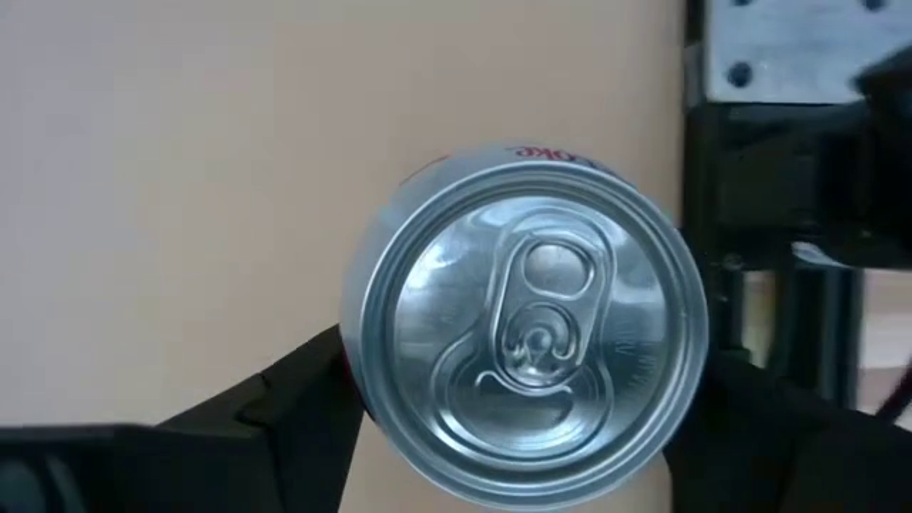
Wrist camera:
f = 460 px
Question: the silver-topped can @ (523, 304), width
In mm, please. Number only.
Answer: 62

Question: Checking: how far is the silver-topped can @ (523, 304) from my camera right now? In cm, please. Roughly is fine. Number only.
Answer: 8

